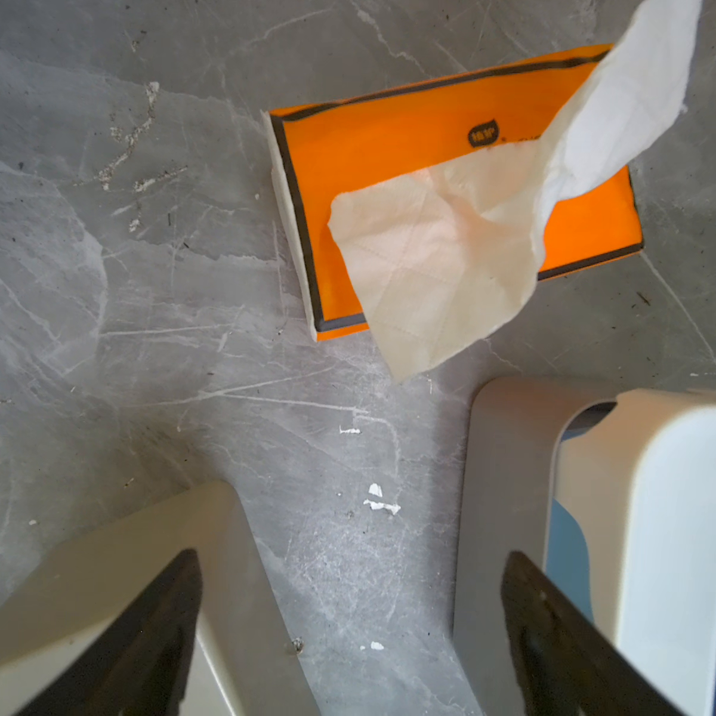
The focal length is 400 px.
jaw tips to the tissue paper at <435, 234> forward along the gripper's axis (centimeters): 7.7
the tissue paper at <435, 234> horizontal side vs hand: right
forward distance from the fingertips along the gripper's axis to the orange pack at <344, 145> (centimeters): 10.6
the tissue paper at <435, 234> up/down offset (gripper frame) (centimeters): up 5.9
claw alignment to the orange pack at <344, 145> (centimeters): left 0.0; up 8.4
